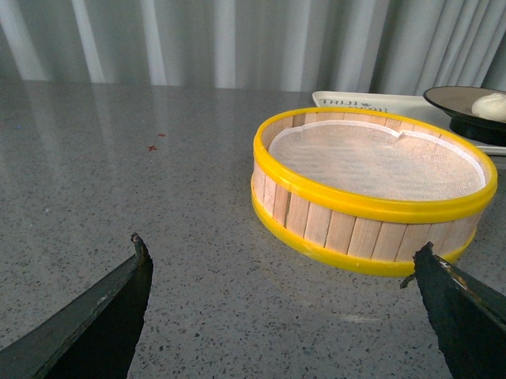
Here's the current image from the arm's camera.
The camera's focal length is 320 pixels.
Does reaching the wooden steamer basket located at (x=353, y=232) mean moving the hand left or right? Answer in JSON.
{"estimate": "right"}
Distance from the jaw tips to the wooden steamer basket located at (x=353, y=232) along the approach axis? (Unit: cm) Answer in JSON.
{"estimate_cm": 10.2}
